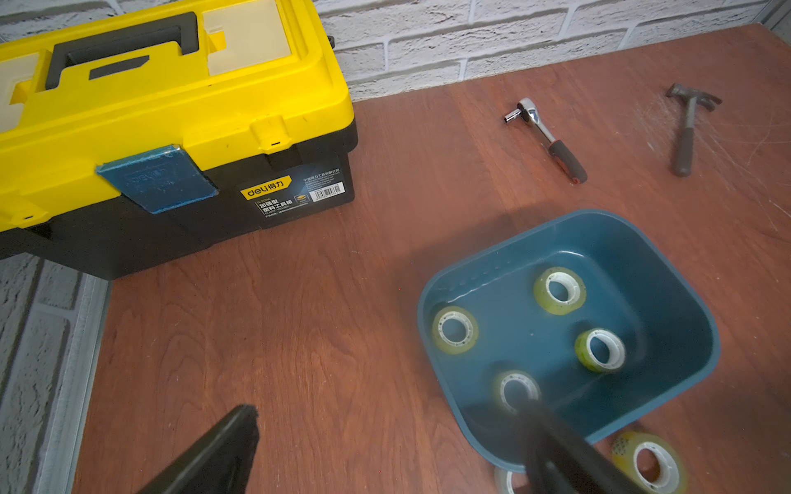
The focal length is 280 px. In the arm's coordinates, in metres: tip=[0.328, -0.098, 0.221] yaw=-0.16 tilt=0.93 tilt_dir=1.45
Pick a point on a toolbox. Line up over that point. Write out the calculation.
Toolbox: pixel (179, 131)
Going straight down, the gripper lands at: (400, 405)
Offset right in the image: about -0.173 m
Offset up in the image: about 0.188 m
Image right, in the arm's axes = (cos(yaw), sin(yaw)) = (cos(-0.16), sin(-0.16)) = (0.987, -0.159)
Image up, in the arm's axes = (-sin(yaw), cos(yaw)) = (0.159, 0.987)
Move = offset right * image right + offset up * image up = -0.173 * (0.987, -0.159) + 0.188 * (0.159, 0.987) = (-0.141, 0.213) m
New position = tip + move = (0.328, -0.098) + (-0.141, 0.213) = (0.187, 0.115) m
Length of the move = sqrt((-0.141)^2 + 0.213^2) = 0.255 m
Already lined up (within 0.02 m)? 0.255 >= 0.02, so no
